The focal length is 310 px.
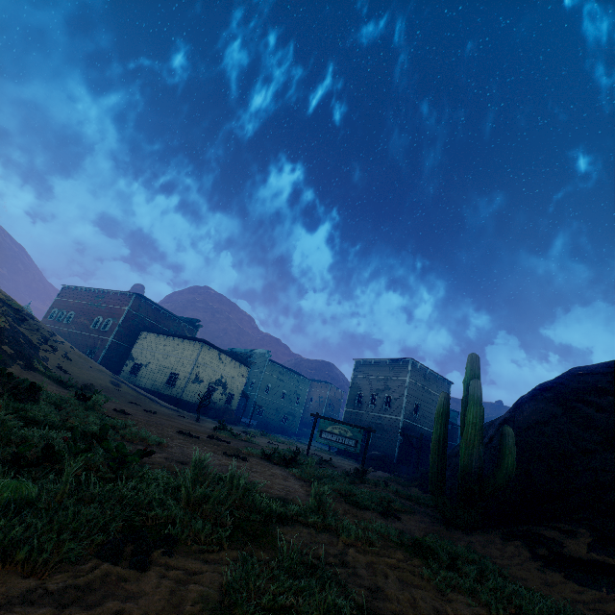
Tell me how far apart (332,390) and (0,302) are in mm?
63343

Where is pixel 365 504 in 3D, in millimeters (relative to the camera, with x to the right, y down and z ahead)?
(1239, 4189, 6555)

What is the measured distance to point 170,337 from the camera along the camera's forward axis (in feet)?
117

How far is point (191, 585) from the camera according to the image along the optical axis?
1.97 metres

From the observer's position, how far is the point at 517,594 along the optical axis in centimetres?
363

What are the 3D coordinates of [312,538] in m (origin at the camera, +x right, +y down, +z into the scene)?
(0.06, 2.75, 3.65)

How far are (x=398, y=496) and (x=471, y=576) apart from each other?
6.71 metres

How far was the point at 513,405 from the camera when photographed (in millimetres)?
10453

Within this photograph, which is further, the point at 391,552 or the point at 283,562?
the point at 391,552

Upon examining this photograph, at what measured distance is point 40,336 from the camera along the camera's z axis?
1925cm

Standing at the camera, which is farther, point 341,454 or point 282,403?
point 282,403

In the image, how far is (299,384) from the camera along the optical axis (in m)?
59.4

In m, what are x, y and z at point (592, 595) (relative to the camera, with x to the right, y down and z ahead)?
(3.89, 3.93, 4.20)

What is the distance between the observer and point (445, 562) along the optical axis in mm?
4031

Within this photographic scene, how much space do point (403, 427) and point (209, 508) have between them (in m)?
30.3

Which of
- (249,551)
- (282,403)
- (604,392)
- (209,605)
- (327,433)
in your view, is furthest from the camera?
(282,403)

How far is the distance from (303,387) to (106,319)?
117 ft

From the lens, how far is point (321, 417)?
53.6ft

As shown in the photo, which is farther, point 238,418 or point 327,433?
point 238,418

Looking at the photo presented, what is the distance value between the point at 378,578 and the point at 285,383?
5533 cm

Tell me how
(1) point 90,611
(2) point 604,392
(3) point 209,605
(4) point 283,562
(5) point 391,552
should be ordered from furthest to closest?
(2) point 604,392 > (5) point 391,552 > (4) point 283,562 > (3) point 209,605 > (1) point 90,611

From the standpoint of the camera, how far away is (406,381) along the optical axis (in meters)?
31.3

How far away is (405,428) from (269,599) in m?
31.2
